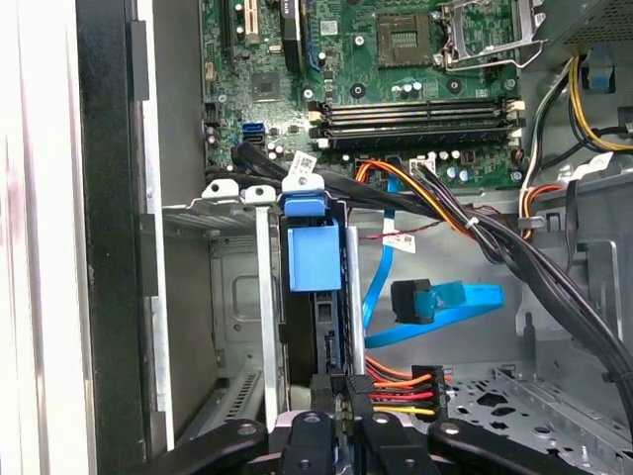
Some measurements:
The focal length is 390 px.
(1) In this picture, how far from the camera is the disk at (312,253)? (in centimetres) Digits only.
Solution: 16.2
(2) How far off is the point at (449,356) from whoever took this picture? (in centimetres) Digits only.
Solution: 31.9
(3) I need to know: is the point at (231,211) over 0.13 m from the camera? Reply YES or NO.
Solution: YES.
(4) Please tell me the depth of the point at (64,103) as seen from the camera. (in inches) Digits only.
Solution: 12.8
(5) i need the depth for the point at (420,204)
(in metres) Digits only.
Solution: 0.255
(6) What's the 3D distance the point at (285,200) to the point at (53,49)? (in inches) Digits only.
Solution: 11.8
